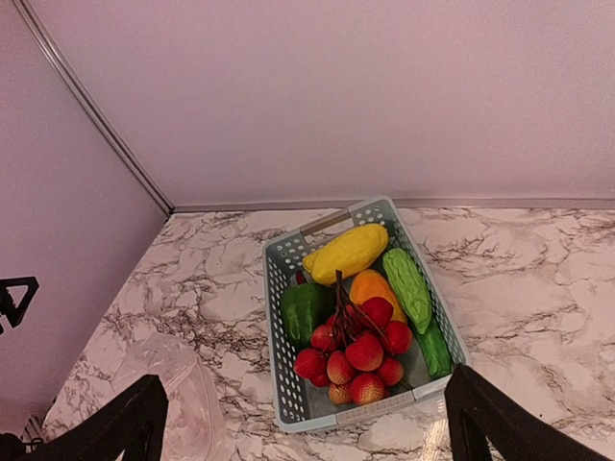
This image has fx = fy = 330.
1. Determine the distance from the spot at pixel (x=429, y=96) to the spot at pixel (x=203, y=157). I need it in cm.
About 51.2 cm apart.
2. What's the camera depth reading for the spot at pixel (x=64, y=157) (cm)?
About 68.8 cm.
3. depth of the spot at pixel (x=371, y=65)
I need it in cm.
Estimated at 42.9 cm.
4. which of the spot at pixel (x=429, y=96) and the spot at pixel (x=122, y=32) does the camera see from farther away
The spot at pixel (x=122, y=32) is farther.
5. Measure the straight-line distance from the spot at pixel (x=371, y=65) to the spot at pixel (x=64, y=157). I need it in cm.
roughly 75.4 cm
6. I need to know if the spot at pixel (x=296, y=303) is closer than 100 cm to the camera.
yes
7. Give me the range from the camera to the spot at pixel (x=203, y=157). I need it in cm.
Close to 73.3 cm.
